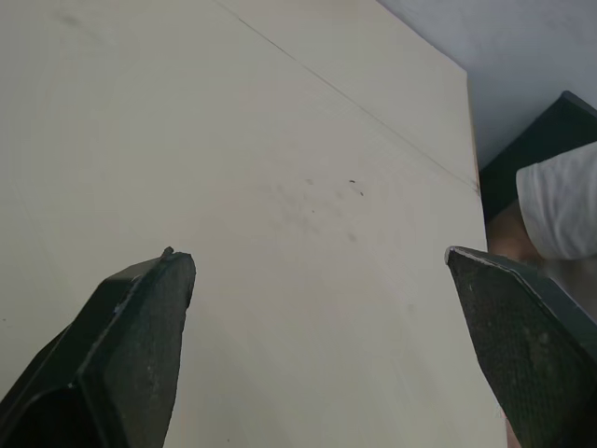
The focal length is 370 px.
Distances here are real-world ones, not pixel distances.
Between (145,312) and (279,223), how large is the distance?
0.150m

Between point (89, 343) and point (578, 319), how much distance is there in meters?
0.080

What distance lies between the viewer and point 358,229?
248 mm

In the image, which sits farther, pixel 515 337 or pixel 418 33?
pixel 418 33

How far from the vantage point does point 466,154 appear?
0.460 meters

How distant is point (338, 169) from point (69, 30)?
0.196m

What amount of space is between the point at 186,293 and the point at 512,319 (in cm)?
7.7

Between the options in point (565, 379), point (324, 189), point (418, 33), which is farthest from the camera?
point (418, 33)

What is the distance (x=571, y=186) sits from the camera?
50.6 cm

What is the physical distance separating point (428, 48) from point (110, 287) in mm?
733

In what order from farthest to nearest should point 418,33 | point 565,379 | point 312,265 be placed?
point 418,33
point 312,265
point 565,379

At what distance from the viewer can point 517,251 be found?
57.0 cm

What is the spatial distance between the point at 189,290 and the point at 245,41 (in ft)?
0.963

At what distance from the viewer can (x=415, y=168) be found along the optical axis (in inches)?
13.55

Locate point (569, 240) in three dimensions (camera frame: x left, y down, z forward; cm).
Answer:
(-39.2, 2.4, 51.3)

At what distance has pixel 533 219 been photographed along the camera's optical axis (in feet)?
1.769

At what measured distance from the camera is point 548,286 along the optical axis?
0.224 feet

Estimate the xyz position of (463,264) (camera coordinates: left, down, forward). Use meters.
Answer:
(-0.043, 0.010, 0.094)

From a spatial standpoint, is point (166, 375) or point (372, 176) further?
point (372, 176)

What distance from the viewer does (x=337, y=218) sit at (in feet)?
0.799

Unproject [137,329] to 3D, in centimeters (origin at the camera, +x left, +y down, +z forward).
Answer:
(2.8, 1.8, 6.4)

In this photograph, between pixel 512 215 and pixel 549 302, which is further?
pixel 512 215

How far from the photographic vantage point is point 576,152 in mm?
528
